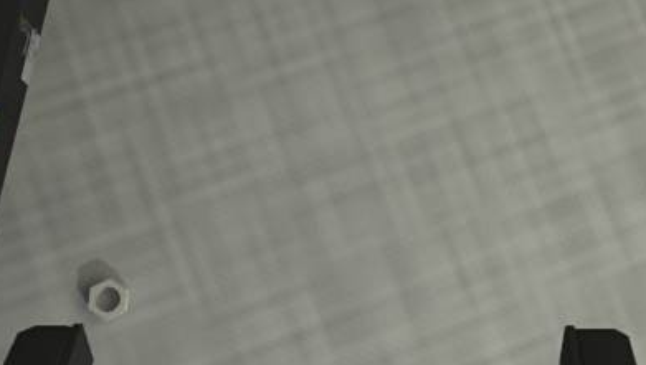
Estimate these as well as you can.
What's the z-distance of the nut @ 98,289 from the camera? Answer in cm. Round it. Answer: About 26 cm.
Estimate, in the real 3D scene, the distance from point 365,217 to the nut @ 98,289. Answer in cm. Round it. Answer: It comes to 8 cm.
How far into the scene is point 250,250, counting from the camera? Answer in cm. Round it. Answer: Around 27 cm.
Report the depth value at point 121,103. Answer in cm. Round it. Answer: Around 28 cm.
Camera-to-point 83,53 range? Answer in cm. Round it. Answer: About 28 cm from the camera.
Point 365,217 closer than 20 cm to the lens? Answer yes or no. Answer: no
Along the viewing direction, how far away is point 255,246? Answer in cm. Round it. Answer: Depth: 27 cm.
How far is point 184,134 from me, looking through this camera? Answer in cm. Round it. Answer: I'd estimate 28 cm.
